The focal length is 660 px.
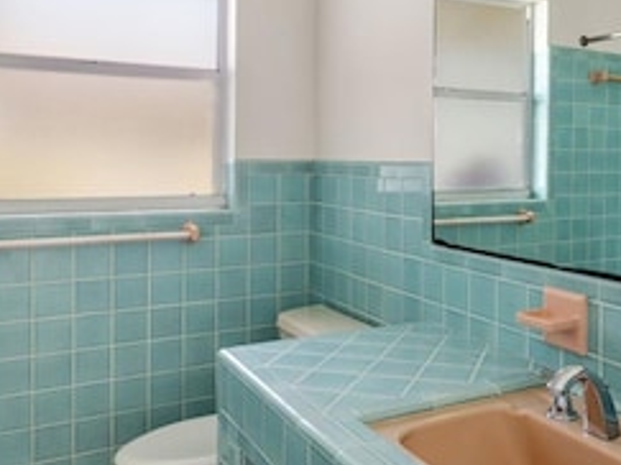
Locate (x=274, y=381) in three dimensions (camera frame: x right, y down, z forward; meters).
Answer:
(-0.06, 0.30, 1.43)

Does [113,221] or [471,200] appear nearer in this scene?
[471,200]

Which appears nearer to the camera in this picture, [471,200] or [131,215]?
[471,200]

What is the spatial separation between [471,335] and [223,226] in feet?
3.70

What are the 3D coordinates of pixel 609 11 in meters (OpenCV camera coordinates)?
(0.64, -0.47, 1.28)

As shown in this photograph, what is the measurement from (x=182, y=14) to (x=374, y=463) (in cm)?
195

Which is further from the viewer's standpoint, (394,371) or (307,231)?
(307,231)

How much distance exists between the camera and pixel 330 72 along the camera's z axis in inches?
97.7

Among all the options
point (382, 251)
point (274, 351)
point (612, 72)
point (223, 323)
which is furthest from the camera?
point (223, 323)

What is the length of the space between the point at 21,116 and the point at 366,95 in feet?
3.74

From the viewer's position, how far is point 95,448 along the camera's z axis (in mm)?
2462

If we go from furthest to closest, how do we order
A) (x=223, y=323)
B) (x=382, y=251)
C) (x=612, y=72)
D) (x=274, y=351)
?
(x=223, y=323), (x=382, y=251), (x=274, y=351), (x=612, y=72)

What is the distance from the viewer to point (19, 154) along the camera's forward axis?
2.37 meters

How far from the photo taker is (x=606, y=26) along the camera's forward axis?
1.29 m

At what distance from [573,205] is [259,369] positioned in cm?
78

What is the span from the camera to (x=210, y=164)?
8.54 feet

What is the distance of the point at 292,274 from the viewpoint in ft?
8.69

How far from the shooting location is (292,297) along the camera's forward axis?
2.66 m

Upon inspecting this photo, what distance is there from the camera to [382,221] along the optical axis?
2.16 meters

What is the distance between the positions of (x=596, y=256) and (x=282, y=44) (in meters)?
1.62

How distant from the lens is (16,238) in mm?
2284

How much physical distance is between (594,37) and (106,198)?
1.76 meters

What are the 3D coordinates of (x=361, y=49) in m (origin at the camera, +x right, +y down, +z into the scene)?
(0.19, -0.64, 2.26)
